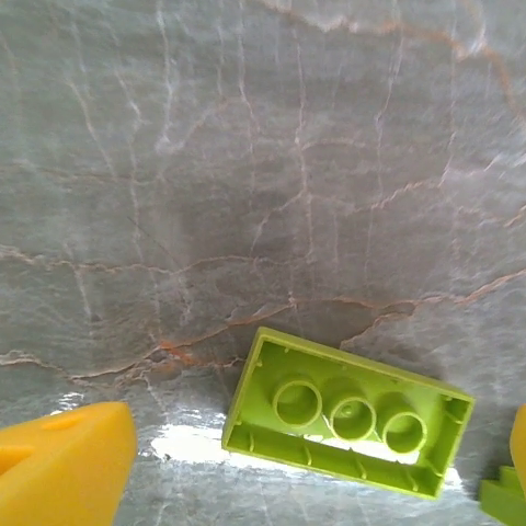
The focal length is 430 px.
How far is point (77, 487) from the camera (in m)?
0.074
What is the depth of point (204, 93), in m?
0.114
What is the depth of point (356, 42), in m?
0.120
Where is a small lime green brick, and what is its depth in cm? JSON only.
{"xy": [318, 408], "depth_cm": 11.8}
